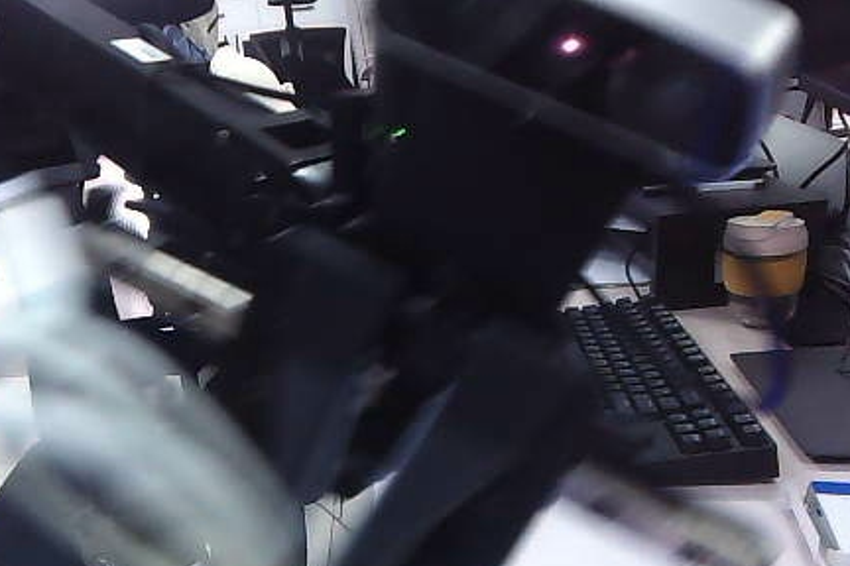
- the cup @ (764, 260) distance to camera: 101.8 cm.
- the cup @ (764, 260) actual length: 13.3 cm.
